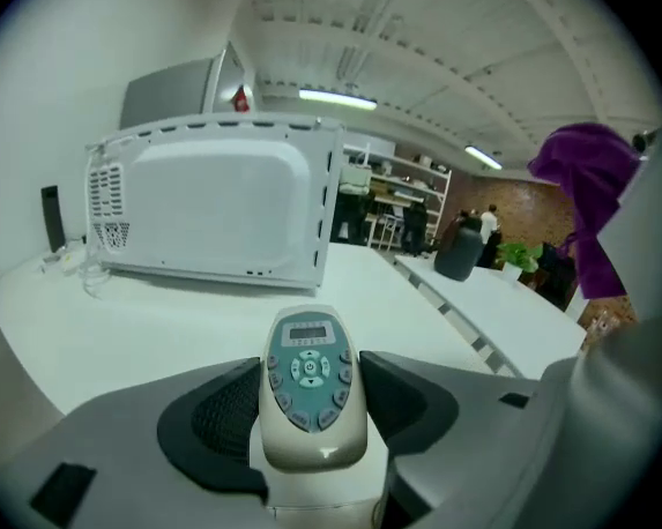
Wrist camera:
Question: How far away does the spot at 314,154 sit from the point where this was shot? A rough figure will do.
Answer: The camera is 20 centimetres from the spot at 314,154.

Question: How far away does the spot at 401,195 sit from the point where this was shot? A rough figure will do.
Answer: The camera is 334 centimetres from the spot at 401,195.

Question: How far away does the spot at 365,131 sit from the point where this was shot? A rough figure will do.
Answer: The camera is 317 centimetres from the spot at 365,131.

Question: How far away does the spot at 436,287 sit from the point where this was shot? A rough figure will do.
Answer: The camera is 46 centimetres from the spot at 436,287.

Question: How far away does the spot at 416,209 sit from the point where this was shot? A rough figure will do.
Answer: The camera is 246 centimetres from the spot at 416,209.

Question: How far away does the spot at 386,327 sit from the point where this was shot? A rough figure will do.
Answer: The camera is 25 centimetres from the spot at 386,327.

